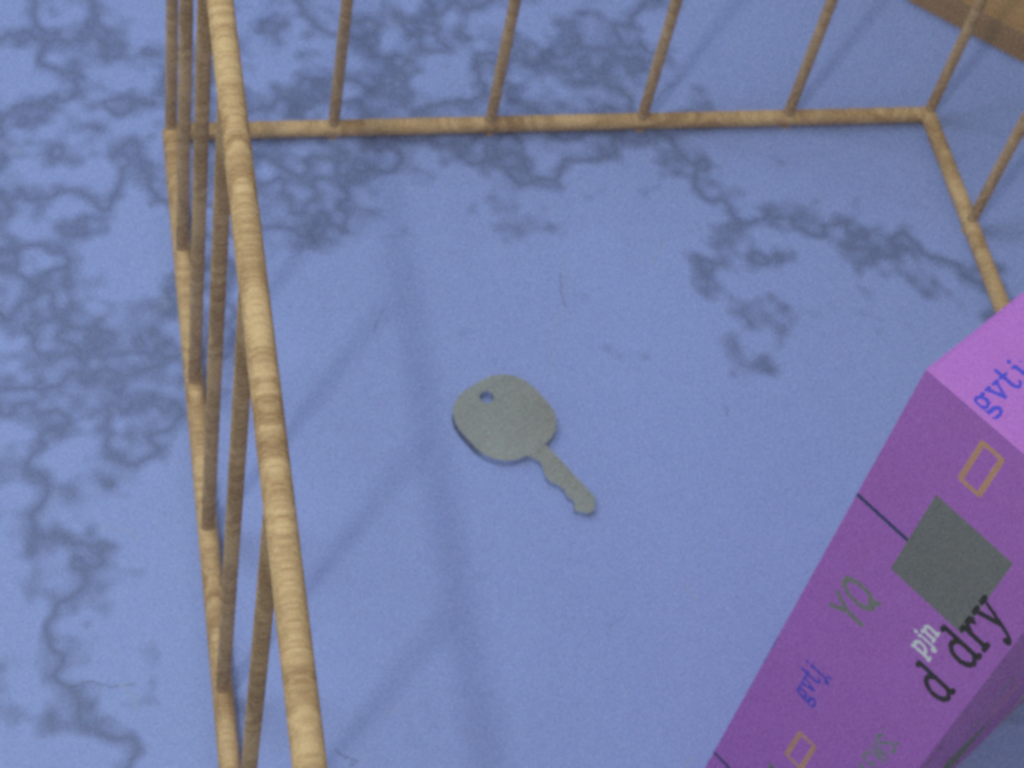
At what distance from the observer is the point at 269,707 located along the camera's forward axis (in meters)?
0.471

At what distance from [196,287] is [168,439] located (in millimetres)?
50

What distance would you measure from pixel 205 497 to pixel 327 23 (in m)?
0.194

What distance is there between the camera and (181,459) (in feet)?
1.665

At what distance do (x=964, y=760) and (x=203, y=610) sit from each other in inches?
7.75

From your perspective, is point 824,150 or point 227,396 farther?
point 824,150

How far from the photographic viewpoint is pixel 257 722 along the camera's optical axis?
37.5 centimetres

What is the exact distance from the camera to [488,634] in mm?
491

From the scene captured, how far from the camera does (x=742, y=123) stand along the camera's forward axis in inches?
23.81

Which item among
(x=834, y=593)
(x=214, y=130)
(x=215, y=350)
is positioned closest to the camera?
(x=834, y=593)

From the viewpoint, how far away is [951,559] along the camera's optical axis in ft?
1.151

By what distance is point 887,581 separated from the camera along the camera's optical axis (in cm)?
36.9

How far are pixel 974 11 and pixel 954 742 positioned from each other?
255 millimetres

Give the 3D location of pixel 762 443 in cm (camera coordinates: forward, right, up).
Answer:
(53.9, 7.0, -1.7)

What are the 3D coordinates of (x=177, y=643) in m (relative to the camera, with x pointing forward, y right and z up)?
(0.477, -0.083, -0.064)

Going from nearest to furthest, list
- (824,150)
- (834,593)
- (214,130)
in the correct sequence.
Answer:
1. (834,593)
2. (214,130)
3. (824,150)

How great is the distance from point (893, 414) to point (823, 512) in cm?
4.3

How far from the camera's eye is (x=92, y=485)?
49.9 cm

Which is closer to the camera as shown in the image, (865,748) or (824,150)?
(865,748)

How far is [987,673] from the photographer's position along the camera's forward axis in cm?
36.0

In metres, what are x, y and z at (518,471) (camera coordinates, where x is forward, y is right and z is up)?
(0.521, 0.002, -0.024)

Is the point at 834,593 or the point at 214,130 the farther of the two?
the point at 214,130

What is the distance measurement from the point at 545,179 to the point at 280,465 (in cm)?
29.2
